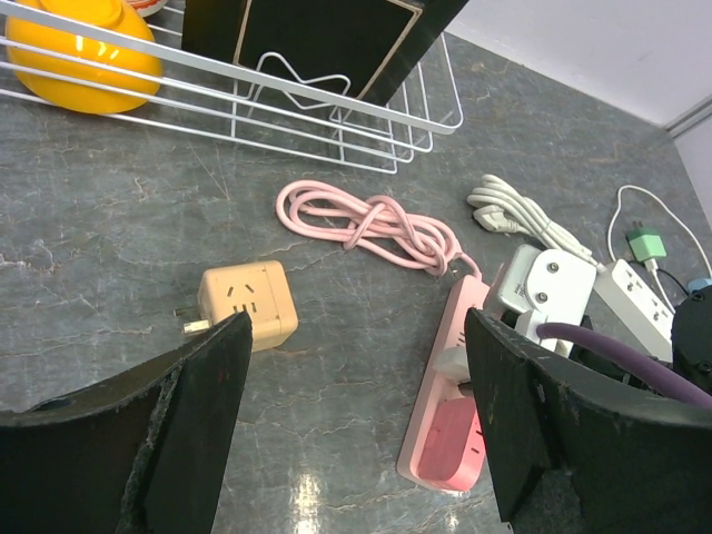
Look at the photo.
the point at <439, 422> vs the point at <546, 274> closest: point at <546, 274>
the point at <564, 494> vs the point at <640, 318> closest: point at <564, 494>
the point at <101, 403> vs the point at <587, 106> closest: point at <101, 403>
